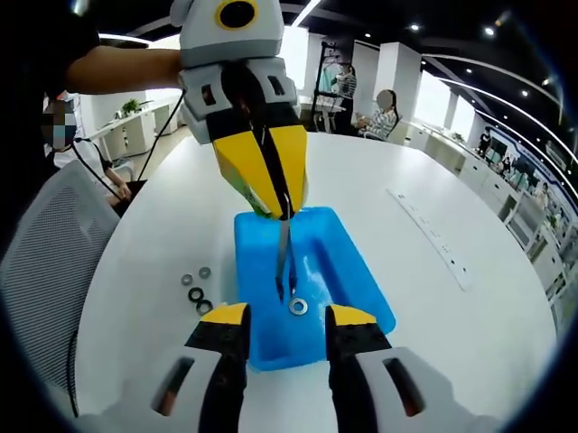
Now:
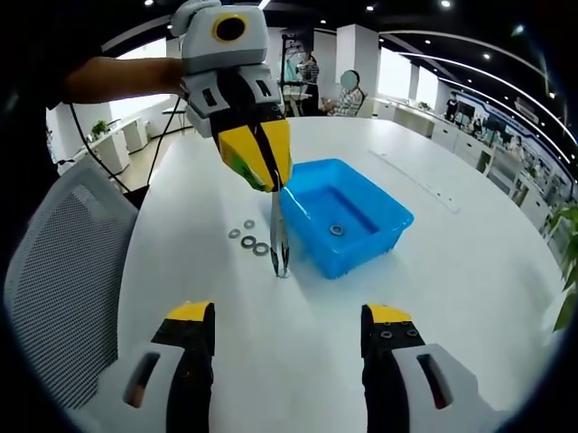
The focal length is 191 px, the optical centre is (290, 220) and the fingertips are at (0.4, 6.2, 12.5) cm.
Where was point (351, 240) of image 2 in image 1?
[313, 325]
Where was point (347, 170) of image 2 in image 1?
[337, 226]
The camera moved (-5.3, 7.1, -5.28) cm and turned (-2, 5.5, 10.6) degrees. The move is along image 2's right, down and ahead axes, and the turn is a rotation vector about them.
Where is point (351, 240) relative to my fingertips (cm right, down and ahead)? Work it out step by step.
Match in image 1: (313, 325)
Lens distortion: too large to triangulate
Estimated depth ≈ 23.3 cm
Right of the camera ≈ 7.8 cm
Down from the camera ≈ 2.5 cm
From the fingertips = (right, down, depth) − fingertips = (7.8, 2.5, 23.3) − (0.4, 6.2, 12.5) = (7.4, -3.7, 10.8) cm
Would the fingertips close on that exact spot? no
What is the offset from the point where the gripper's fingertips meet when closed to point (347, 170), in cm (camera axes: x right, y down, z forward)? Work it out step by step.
Match in image 1: (337, 226)
Lens distortion: too large to triangulate
Estimated depth ≈ 28.1 cm
Right of the camera ≈ 8.9 cm
Down from the camera ≈ -7.9 cm
From the fingertips = (right, down, depth) − fingertips = (8.9, -7.9, 28.1) − (0.4, 6.2, 12.5) = (8.5, -14.1, 15.6) cm
Would the fingertips close on that exact spot? no
